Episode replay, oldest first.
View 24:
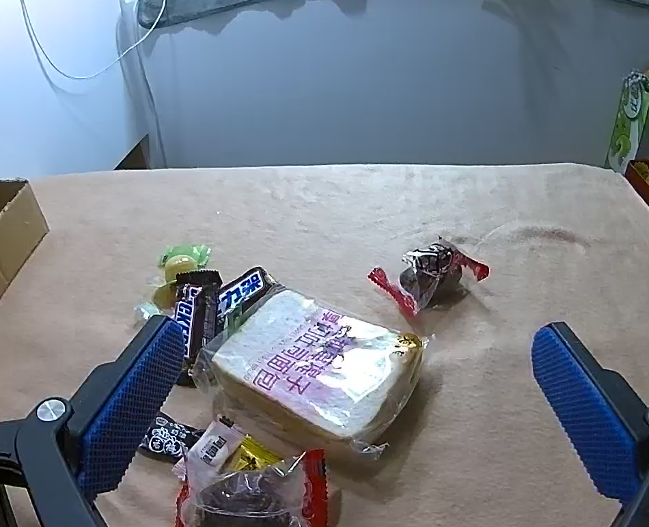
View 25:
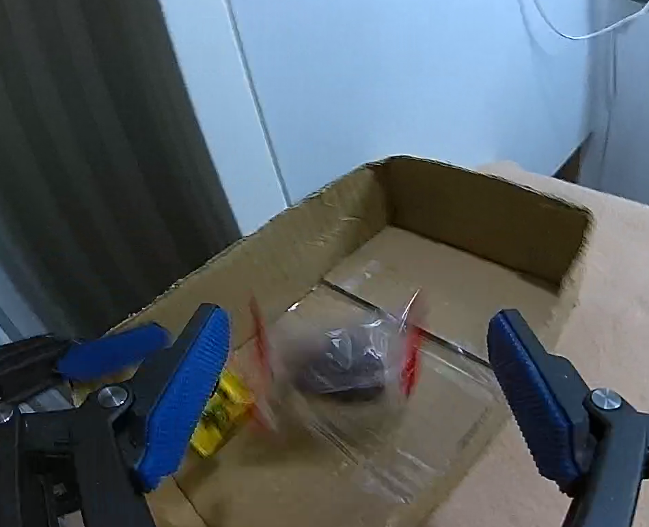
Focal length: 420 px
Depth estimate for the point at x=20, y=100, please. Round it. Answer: 24 cm.
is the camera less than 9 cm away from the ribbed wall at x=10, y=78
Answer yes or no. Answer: No.
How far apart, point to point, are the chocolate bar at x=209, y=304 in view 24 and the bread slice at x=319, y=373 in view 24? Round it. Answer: 10 cm.
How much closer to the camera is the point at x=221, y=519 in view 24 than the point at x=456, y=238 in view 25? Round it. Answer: 10 cm.
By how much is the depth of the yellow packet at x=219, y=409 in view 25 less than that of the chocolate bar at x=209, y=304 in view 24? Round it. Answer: 6 cm.
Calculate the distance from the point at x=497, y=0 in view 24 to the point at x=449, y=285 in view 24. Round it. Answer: 67 cm.
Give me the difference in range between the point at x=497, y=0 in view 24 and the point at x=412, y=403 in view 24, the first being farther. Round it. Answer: 40 cm.
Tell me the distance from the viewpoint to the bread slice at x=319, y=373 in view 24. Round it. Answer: 23 cm.
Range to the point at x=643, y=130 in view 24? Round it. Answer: 68 cm.
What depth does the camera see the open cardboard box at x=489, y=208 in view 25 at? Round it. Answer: 25 cm.
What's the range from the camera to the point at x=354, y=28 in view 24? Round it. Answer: 72 cm.
